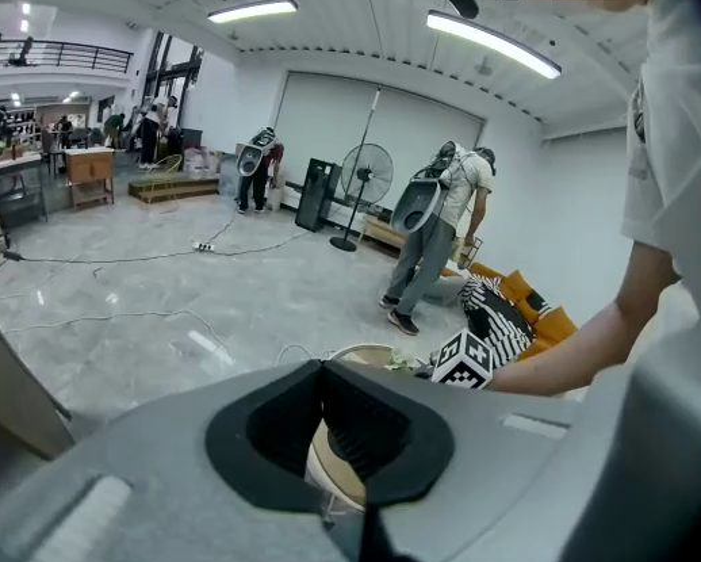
1. Depth of pixel (248, 102) from the viewer (centimetres)?
Approximately 283 cm.
2. Give me the range from the camera to pixel (297, 272). Report lengths in centimetres.
Approximately 196 cm.
3. If I'm looking through this camera, how far away is pixel (351, 286) (centimetres)?
Approximately 211 cm.
4. Compute the depth difference, pixel (209, 87) minus pixel (306, 290). Report lengths in centimetres.
Approximately 90 cm.
5. What's the camera depth reading for pixel (337, 205) (centimetres)?
Approximately 342 cm.
6. What's the distance from my viewpoint to pixel (405, 149) (centimetres)?
Approximately 304 cm.
7. What is the true 3D distance from pixel (405, 149) to pixel (297, 272) (centimetres)?
Approximately 282 cm.
